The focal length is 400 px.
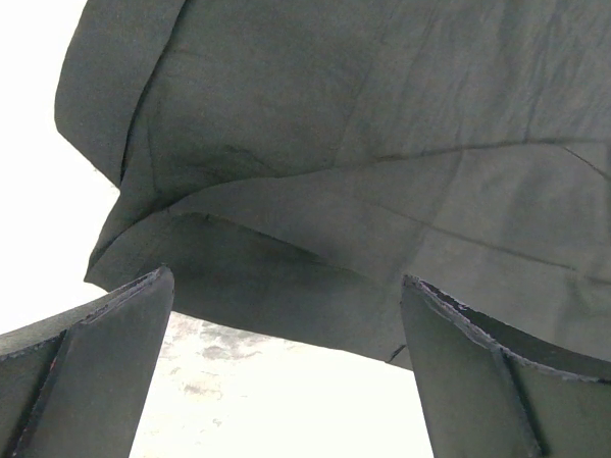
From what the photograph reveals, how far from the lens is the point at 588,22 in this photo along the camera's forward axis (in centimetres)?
28.0

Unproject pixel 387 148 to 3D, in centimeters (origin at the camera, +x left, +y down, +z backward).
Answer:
(-5.1, -5.0, -25.0)

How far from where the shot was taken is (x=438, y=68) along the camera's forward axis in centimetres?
24.8

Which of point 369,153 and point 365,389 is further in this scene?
point 365,389

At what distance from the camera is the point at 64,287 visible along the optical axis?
0.206 meters

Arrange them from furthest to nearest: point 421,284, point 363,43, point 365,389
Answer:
point 365,389 → point 363,43 → point 421,284

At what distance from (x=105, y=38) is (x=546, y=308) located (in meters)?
0.373

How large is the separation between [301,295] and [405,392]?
13.2cm

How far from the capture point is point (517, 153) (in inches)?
11.33

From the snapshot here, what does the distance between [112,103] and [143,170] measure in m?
0.035

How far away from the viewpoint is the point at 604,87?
0.988 feet

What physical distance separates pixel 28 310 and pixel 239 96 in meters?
0.157

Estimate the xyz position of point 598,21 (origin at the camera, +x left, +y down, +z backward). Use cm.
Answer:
(-20.7, -14.6, -28.3)

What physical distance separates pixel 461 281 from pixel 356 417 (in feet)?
0.426

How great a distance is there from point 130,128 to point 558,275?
1.126 feet

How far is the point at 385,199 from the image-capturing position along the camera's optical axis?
25.8 centimetres

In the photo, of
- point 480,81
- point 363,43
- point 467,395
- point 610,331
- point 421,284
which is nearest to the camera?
point 467,395

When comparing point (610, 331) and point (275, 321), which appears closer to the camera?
point (275, 321)

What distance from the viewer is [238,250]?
22.6cm

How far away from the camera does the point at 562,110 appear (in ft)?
0.960

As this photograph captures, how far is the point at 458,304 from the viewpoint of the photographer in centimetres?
11.3

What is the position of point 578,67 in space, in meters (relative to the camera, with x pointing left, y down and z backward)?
(-0.197, -0.116, -0.287)

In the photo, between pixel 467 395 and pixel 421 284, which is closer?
pixel 467 395
